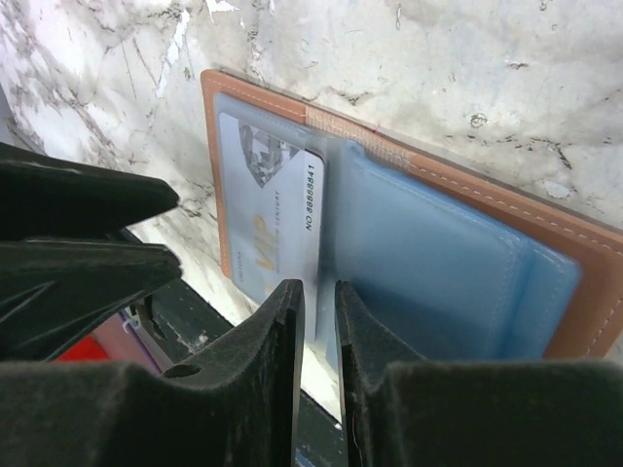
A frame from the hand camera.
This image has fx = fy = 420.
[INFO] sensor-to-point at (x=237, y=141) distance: 16 cm
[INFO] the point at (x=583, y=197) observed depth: 9 cm
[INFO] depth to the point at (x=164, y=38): 19 cm
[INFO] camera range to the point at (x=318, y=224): 14 cm
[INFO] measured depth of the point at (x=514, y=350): 10 cm
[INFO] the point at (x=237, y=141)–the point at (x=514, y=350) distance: 12 cm
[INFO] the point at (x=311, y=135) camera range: 13 cm
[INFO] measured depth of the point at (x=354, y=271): 14 cm
